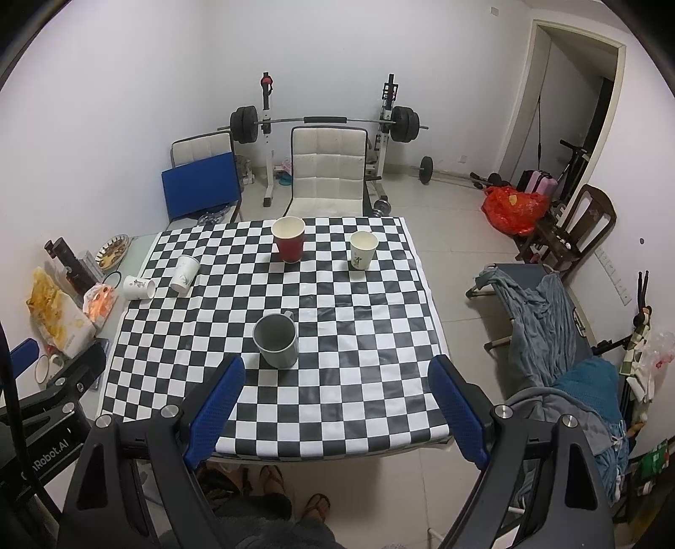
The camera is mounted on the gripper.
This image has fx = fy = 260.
- camera depth of the grey mug at pixel (276, 340): 0.542 metres
- the white paper cup at pixel (363, 250) depth: 0.668 metres
- the red cup at pixel (289, 240) depth value: 0.653 metres
